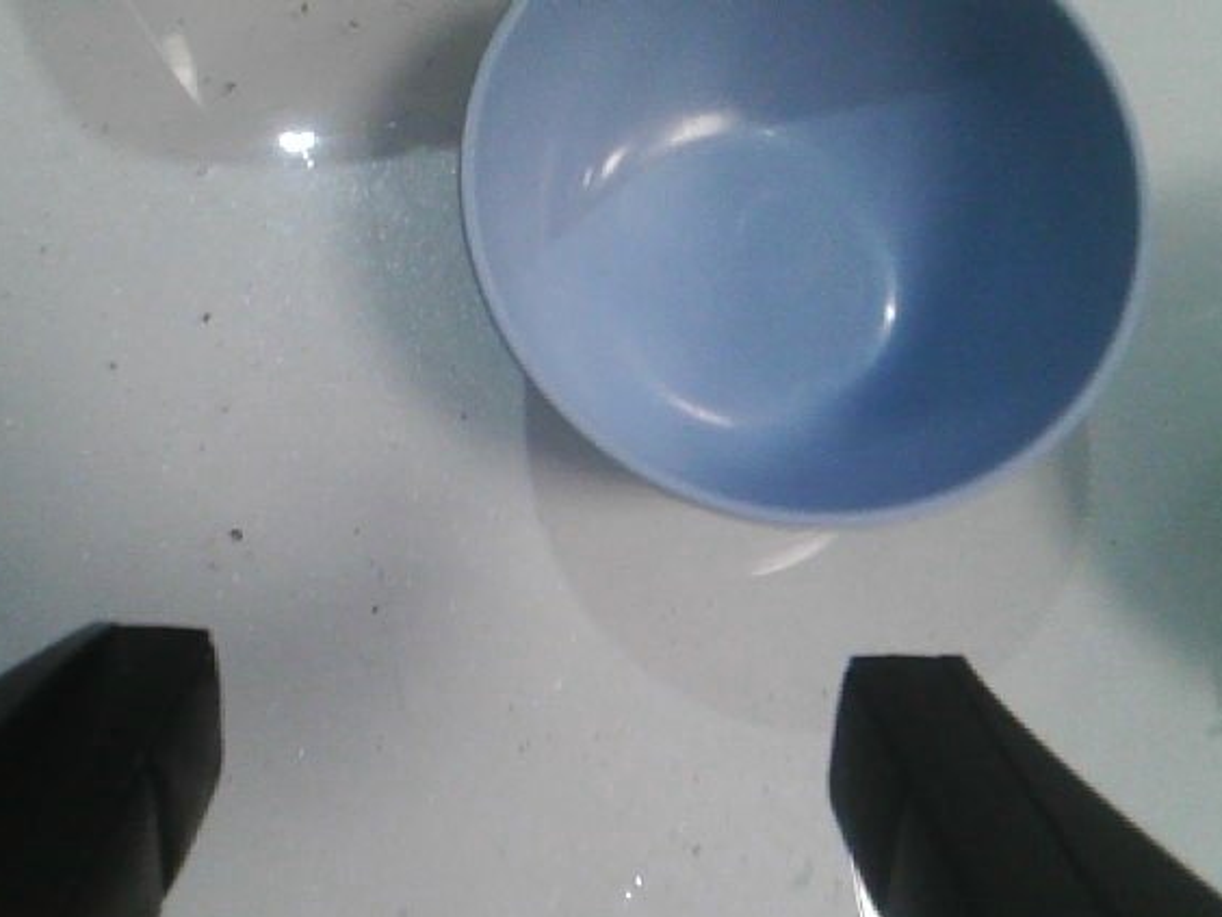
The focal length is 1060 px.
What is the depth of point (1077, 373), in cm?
20.6
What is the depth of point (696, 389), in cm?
25.6
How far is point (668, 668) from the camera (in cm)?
24.3
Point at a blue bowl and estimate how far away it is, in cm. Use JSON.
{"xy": [807, 250], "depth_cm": 26.3}
